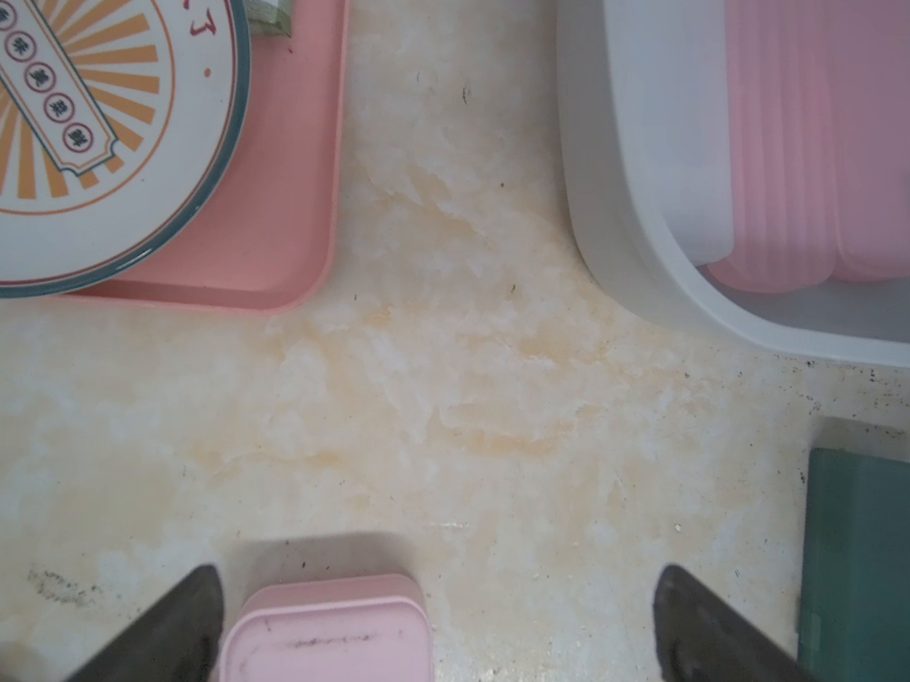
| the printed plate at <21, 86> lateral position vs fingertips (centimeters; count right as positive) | -18.0 |
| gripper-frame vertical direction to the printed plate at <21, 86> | up |
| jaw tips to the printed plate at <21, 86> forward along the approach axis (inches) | 6.2 |
